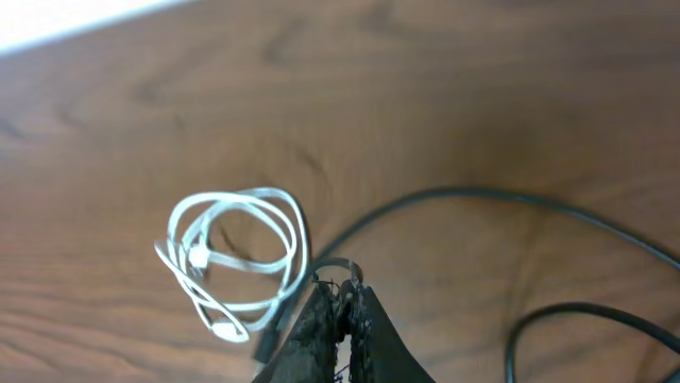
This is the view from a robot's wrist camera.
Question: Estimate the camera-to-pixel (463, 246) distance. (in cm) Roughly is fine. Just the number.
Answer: 22

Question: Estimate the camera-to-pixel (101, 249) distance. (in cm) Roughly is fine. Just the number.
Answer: 30

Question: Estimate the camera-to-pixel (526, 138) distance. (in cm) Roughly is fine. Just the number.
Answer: 22

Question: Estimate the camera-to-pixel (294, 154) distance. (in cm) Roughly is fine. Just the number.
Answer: 27

